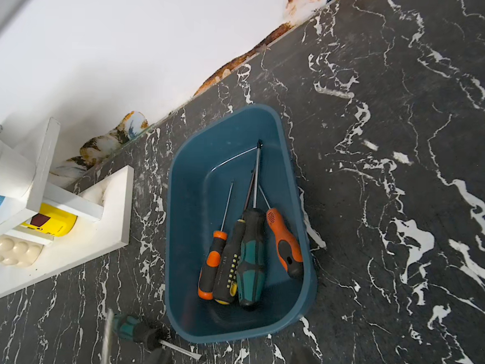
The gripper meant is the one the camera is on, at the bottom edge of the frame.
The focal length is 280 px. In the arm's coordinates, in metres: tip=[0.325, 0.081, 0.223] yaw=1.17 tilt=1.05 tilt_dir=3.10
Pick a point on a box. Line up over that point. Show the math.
Box: at (203, 193)
Where the gripper would land: (354, 361)
Offset right in the picture ≈ -0.172 m
Offset up in the picture ≈ 0.208 m
Picture right, in the arm's axes = (cos(yaw), sin(yaw)) = (cos(1.17), sin(1.17)) = (0.390, 0.921)
Picture up, in the arm's axes = (-sin(yaw), cos(yaw)) = (-0.921, 0.390)
Move = offset right × picture right + offset up × picture up = -0.172 × (0.390, 0.921) + 0.208 × (-0.921, 0.390) = (-0.259, -0.077) m
Goal = tip + move = (0.325, 0.081) + (-0.259, -0.077) = (0.066, 0.004) m
Length of the move = √((-0.259)² + (-0.077)²) = 0.270 m
Lined up already (within 0.02 m)? 0.270 ≥ 0.02, so no
